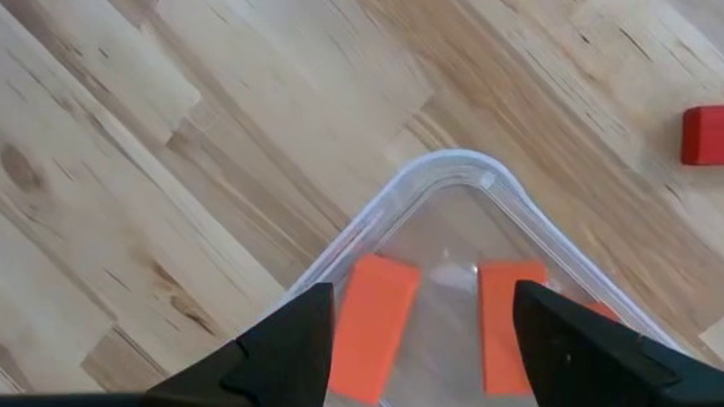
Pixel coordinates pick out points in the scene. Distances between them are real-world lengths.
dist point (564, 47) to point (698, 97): 6 centimetres
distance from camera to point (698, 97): 19 centimetres
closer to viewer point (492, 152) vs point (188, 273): point (492, 152)
